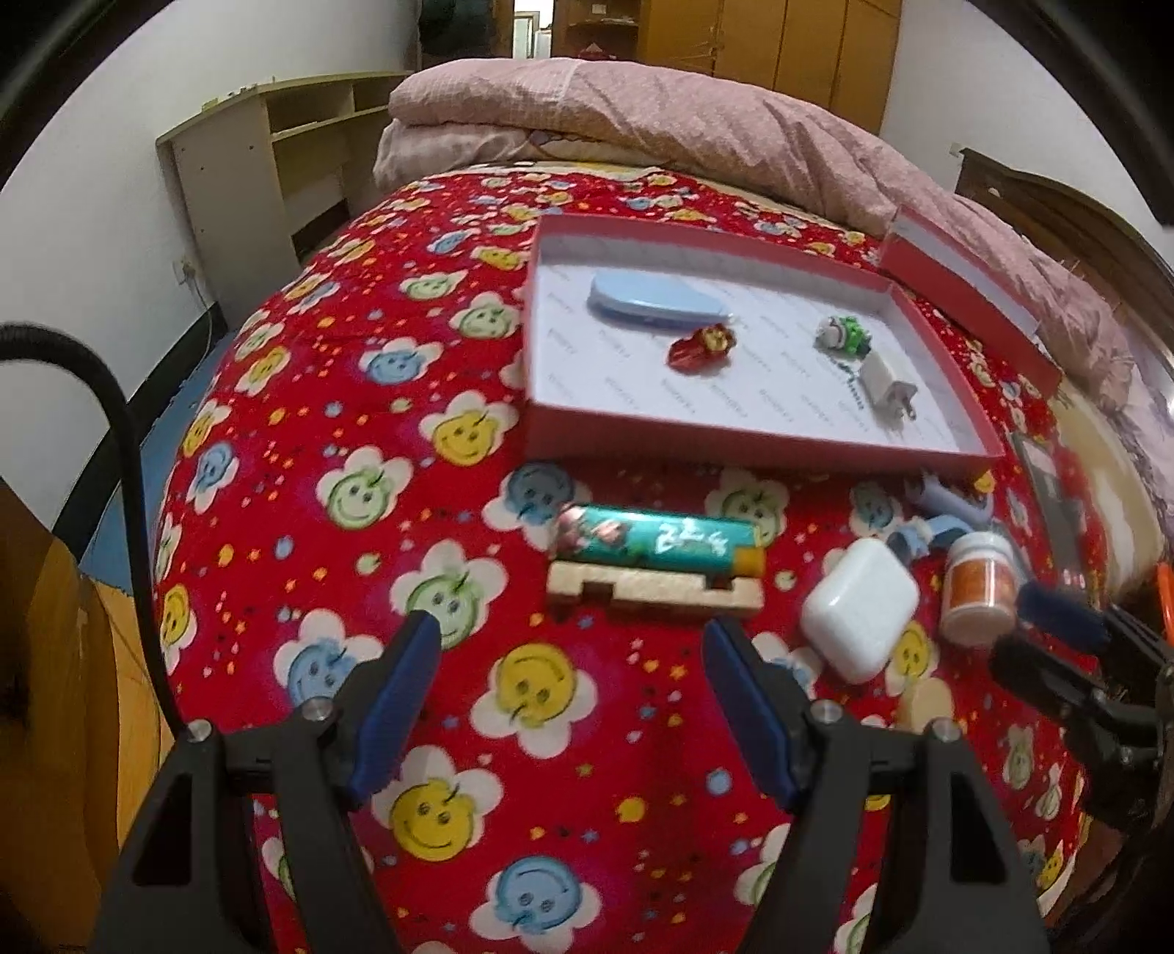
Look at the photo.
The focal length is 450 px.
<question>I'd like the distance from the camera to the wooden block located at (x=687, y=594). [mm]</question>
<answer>147</answer>
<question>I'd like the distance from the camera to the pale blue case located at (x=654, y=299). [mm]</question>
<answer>223</answer>
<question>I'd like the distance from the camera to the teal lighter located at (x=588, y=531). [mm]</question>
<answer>158</answer>
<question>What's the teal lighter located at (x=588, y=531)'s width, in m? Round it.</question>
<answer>0.02</answer>
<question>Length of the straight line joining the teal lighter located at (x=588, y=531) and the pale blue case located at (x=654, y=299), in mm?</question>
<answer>141</answer>
